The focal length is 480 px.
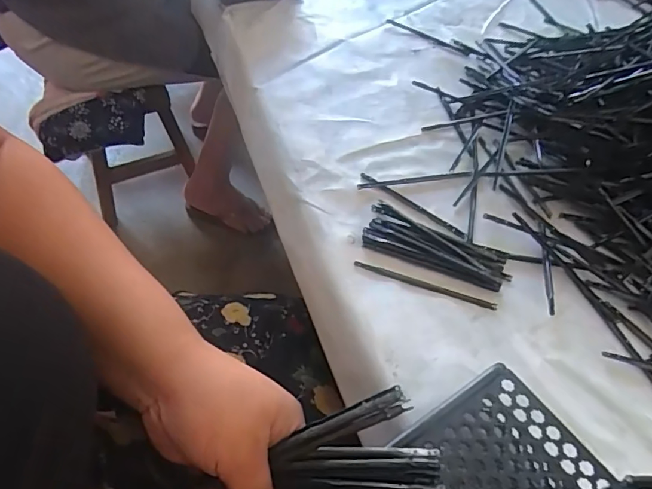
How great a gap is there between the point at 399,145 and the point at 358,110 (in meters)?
0.082

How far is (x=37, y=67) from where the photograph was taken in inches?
31.62

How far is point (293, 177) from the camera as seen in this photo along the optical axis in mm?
538

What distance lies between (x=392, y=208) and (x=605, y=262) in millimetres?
207

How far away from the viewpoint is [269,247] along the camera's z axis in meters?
1.109

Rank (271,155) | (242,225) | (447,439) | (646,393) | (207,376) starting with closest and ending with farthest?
(207,376)
(447,439)
(646,393)
(271,155)
(242,225)

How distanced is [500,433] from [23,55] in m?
0.904

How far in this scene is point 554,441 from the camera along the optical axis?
29.9cm

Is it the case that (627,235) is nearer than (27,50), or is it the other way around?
(627,235)

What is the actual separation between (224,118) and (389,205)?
0.630 m

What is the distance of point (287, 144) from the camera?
56.2 centimetres

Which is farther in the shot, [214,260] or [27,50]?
[214,260]

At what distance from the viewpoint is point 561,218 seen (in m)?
0.517

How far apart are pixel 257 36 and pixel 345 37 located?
0.435 feet

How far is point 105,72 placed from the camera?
2.620 ft

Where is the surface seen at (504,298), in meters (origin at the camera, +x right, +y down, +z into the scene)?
(0.166, 0.050, 0.457)

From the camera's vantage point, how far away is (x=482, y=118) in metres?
0.601

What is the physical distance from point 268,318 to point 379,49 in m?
0.435

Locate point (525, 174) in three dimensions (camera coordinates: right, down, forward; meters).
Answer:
(0.214, -0.076, 0.531)

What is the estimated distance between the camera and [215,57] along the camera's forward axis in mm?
731

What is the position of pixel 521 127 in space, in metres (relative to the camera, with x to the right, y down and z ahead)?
(0.232, -0.139, 0.584)

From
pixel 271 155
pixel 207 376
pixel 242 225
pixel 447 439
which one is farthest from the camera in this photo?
pixel 242 225
